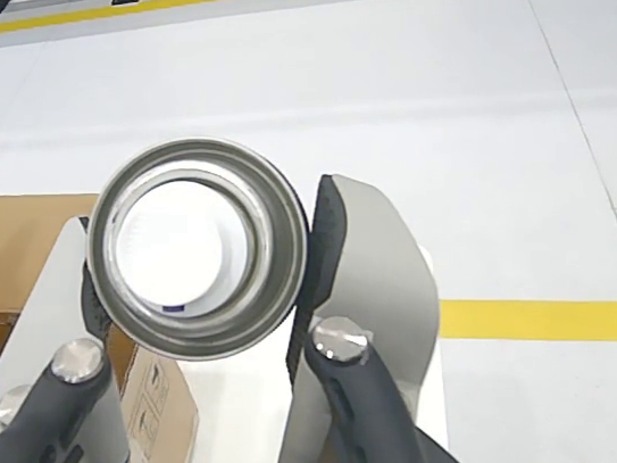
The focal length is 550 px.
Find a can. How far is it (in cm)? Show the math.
Pixel: (209, 248)
Opposite edges: (197, 139), (197, 360)
Size in pixels = 360 − 139 = 221 px
True size ≈ 4.0 cm
Distance = focal length × true size / size in pixels = 550 × 4.0 / 221 = 10.0 cm
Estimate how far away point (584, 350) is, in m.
1.05
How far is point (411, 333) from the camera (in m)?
0.09
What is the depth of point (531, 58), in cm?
166.2
